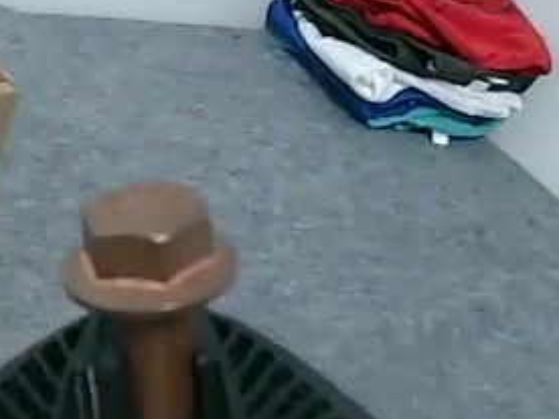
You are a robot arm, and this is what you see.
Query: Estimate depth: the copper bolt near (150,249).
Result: About 10.7 centimeters.
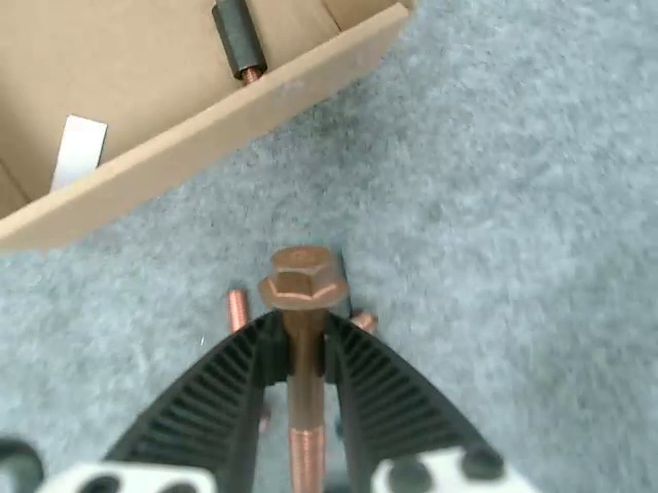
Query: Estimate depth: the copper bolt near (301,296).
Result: About 11.1 centimeters.
